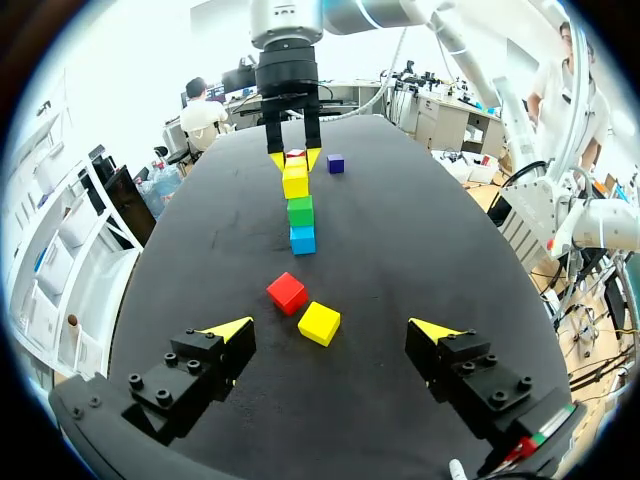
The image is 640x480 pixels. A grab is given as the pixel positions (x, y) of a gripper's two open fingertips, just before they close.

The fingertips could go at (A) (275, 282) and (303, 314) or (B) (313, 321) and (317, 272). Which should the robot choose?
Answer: A

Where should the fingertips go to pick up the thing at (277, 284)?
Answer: [[270, 310], [307, 285]]

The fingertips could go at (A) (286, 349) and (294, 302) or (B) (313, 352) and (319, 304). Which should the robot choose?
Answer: B

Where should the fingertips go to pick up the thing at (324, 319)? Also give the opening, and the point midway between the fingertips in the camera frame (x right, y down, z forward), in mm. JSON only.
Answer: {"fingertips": [[299, 316], [344, 339]], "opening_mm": 54, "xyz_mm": [-9, 87, 208]}

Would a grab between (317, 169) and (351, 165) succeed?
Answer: Yes

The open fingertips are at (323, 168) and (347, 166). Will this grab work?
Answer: Yes

